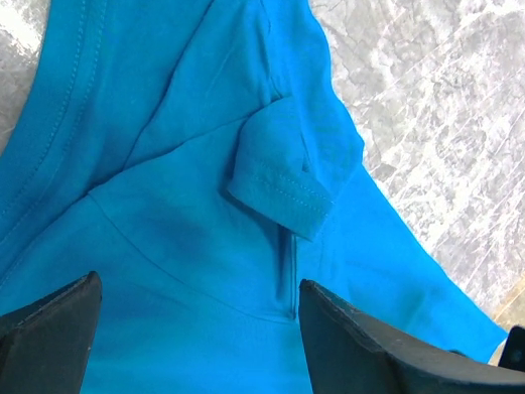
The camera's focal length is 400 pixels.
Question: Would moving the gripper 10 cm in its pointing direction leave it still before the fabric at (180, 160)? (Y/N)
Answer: N.

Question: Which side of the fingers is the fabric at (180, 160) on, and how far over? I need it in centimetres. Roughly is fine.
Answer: Left: 1 cm.

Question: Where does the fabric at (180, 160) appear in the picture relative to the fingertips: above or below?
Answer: Above.

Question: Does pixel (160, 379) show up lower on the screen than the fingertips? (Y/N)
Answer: Y.

